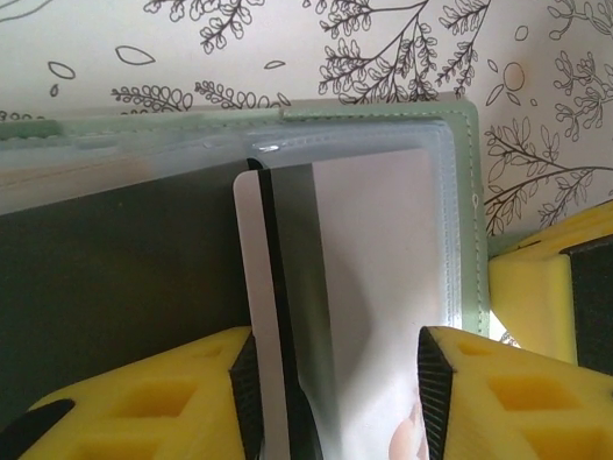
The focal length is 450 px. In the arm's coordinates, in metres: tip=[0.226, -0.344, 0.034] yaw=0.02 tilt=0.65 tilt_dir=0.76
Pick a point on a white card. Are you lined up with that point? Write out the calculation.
White card: at (360, 274)
Where the gripper would land, going straight down: (331, 339)
Error right in the image ≈ 0.007 m
Error up in the image ≈ 0.014 m
Image right, in the arm's axes = (cos(yaw), sin(yaw)) = (cos(0.02), sin(0.02)) = (1.000, 0.020)
Image up, in the arm's axes = (-sin(yaw), cos(yaw)) = (-0.020, 1.000)
Move = error right × image right + error up × image up = 0.007 × (1.000, 0.020) + 0.014 × (-0.020, 1.000) = (0.007, 0.014) m
Goal = tip + move = (0.226, -0.344) + (0.007, 0.014) = (0.233, -0.330) m
Length of the move = √(0.007² + 0.014²) = 0.016 m
Lined up (within 0.02 m)? 0.016 < 0.02, so yes
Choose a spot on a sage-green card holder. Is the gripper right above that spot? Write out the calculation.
Sage-green card holder: at (465, 206)
Where the gripper would land, going straight down: (331, 339)
Error right in the image ≈ 0.050 m
Error up in the image ≈ 0.026 m
Image right, in the arm's axes = (cos(yaw), sin(yaw)) = (cos(0.02), sin(0.02)) = (1.000, 0.020)
Image up, in the arm's axes = (-sin(yaw), cos(yaw)) = (-0.020, 1.000)
Move = error right × image right + error up × image up = 0.050 × (1.000, 0.020) + 0.026 × (-0.020, 1.000) = (0.049, 0.027) m
Goal = tip + move = (0.226, -0.344) + (0.049, 0.027) = (0.275, -0.317) m
Length of the move = √(0.049² + 0.027²) = 0.056 m
Lined up (within 0.02 m)? 0.056 ≥ 0.02, so no
